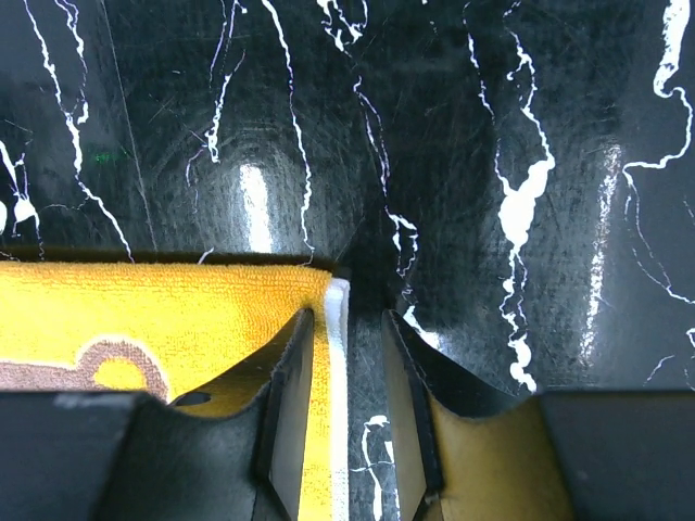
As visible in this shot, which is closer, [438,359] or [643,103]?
[438,359]

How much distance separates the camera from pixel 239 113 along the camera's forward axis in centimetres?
13.3

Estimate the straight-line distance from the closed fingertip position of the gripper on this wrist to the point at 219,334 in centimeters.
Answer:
4.9

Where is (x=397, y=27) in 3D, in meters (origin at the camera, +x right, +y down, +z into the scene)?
(0.013, -0.067, 0.120)

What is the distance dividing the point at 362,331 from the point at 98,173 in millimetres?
108

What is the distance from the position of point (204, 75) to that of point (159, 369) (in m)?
0.110

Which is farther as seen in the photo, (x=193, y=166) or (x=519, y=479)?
(x=193, y=166)

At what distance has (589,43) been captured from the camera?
4.55 inches

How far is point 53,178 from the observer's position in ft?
0.487

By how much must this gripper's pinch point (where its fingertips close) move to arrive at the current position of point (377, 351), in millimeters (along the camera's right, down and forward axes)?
(11, 12, 8)

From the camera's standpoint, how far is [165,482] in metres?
0.040

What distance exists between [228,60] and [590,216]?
0.121m

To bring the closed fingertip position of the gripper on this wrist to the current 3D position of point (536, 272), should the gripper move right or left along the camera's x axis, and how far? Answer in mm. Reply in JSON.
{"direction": "right", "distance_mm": 63}

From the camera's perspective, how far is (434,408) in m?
0.067

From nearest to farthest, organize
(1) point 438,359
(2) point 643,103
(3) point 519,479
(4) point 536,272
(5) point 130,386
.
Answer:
(3) point 519,479
(1) point 438,359
(2) point 643,103
(4) point 536,272
(5) point 130,386

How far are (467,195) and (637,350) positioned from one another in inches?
3.21

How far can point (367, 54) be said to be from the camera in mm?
123

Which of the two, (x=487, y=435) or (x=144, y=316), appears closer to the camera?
(x=487, y=435)

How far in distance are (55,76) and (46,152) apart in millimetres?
26

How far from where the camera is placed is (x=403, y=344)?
4.23 inches

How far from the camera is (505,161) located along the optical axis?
0.423 ft

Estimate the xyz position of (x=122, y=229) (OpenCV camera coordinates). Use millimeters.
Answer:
(-83, -13, 152)

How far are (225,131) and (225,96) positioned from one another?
0.035ft

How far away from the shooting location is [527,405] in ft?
0.119

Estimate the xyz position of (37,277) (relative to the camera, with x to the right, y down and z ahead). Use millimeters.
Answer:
(-118, 5, 158)

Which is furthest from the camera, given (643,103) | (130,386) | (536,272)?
(130,386)

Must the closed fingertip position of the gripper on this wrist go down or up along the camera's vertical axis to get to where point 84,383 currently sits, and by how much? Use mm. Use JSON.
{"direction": "down", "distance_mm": 29}
